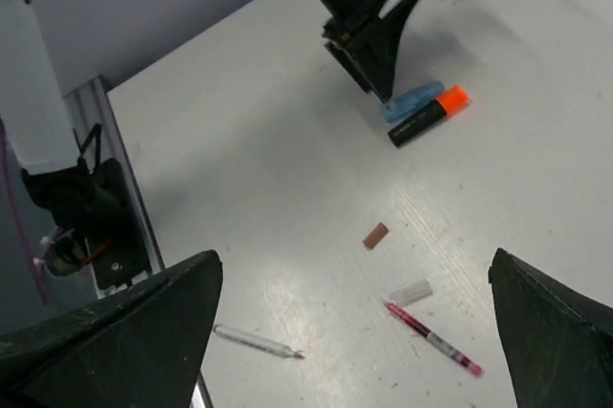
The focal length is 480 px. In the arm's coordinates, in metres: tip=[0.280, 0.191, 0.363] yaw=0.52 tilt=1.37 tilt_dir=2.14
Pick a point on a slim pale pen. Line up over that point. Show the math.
Slim pale pen: at (284, 351)
Spot straight below the gripper: (458, 393)
Gap right in the picture ≈ -0.180 m
Gap up in the picture ≈ 0.046 m
Picture right, in the arm's axes = (cos(yaw), sin(yaw)) = (cos(0.52), sin(0.52)) = (0.868, 0.497)
Picture up, in the arm's axes = (-sin(yaw), cos(yaw)) = (-0.497, 0.868)
Move = gap right × picture right + gap up × picture up = -0.180 × (0.868, 0.497) + 0.046 × (-0.497, 0.868) = (-0.179, -0.050) m
New position = tip + move = (0.280, 0.191) + (-0.179, -0.050) = (0.101, 0.141) m
Distance to move = √((-0.179)² + (-0.050)²) = 0.186 m
Lined up already (within 0.02 m)? 0.186 ≥ 0.02, so no
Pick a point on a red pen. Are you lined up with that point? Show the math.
Red pen: at (413, 322)
Spot straight below the gripper: (458, 393)
Gap right in the picture ≈ -0.038 m
Gap up in the picture ≈ 0.068 m
Picture right, in the arm's axes = (cos(yaw), sin(yaw)) = (cos(0.52), sin(0.52)) = (0.868, 0.497)
Picture up, in the arm's axes = (-sin(yaw), cos(yaw)) = (-0.497, 0.868)
Move = gap right × picture right + gap up × picture up = -0.038 × (0.868, 0.497) + 0.068 × (-0.497, 0.868) = (-0.067, 0.040) m
New position = tip + move = (0.280, 0.191) + (-0.067, 0.040) = (0.213, 0.231) m
Distance to move = √((-0.067)² + 0.040²) = 0.078 m
Lined up (within 0.02 m)? 0.078 ≥ 0.02, so no
